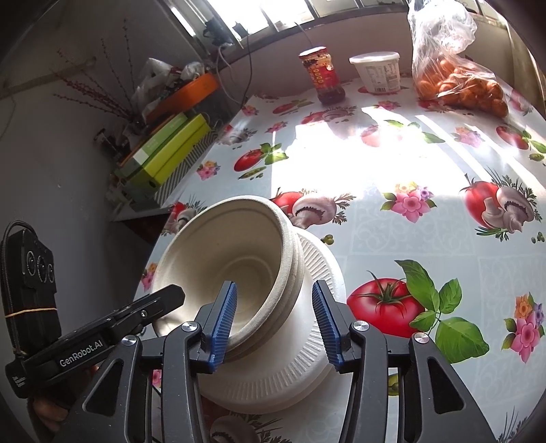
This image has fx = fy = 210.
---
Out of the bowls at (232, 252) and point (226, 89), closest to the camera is the bowls at (232, 252).
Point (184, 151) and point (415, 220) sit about 590 mm from each other.
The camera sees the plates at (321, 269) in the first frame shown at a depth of 160 mm.
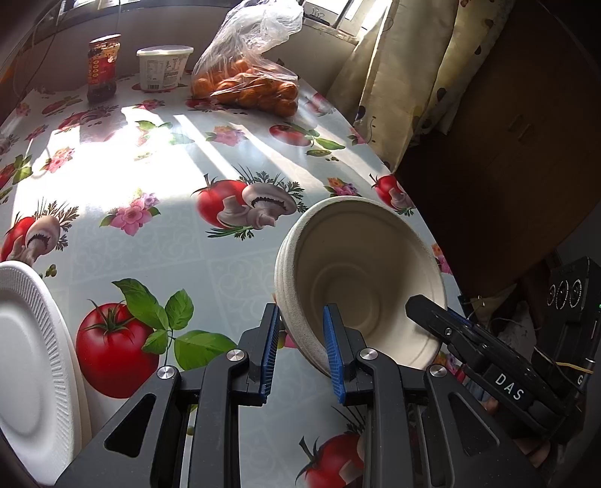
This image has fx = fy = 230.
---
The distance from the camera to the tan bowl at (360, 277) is 186 mm.
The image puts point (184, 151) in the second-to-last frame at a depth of 545 mm.
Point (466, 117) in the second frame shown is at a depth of 628 mm.
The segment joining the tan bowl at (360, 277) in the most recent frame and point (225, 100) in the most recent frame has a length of 363 mm.
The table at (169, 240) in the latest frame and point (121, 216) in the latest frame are 57 mm apart.
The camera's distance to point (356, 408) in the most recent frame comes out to 144 mm.
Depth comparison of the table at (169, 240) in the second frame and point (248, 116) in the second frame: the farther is point (248, 116) in the second frame.
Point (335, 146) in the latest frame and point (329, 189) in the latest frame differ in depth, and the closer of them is point (329, 189) in the latest frame.
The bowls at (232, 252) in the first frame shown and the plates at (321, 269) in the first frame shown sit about 83 mm from each other.
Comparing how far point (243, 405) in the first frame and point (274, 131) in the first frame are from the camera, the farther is point (274, 131) in the first frame.
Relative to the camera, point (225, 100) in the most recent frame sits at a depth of 324 mm.
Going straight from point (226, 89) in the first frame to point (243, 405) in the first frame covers 842 mm.
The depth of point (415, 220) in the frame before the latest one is 164 mm.
